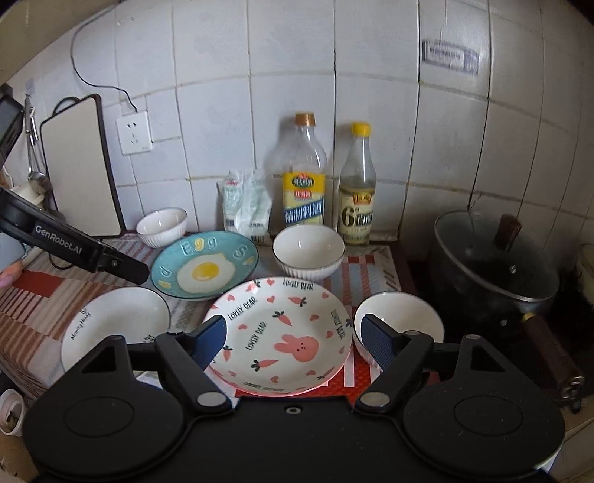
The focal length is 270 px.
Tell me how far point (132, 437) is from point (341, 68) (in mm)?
518

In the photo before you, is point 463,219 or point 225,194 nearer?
point 463,219

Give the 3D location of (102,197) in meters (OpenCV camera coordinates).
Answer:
(-0.466, -0.147, 0.549)

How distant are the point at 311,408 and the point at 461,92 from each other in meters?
0.558

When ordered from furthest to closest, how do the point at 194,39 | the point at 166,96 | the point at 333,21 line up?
the point at 166,96 > the point at 194,39 > the point at 333,21

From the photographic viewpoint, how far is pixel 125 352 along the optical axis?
71mm

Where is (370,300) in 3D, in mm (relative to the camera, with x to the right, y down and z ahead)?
(103, 57, 354)

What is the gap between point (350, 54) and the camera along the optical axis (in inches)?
14.69

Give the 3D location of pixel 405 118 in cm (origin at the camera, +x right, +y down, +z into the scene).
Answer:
(20.4, -25.4, 42.8)

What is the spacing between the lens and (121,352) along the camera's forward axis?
7.1cm

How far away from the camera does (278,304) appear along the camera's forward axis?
418 mm

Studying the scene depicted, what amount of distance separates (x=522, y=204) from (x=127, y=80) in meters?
0.923

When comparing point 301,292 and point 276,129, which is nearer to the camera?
point 301,292

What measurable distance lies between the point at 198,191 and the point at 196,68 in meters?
0.267

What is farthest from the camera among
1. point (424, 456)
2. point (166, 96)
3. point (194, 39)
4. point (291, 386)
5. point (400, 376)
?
point (166, 96)

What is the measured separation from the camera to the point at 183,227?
1.796ft

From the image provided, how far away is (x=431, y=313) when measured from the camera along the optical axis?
0.328 metres

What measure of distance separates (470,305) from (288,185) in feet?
1.158

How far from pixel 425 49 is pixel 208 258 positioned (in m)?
0.570

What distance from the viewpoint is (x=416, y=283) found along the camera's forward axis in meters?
0.505

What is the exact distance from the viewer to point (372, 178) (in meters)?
0.451

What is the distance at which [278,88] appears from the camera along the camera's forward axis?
426 mm
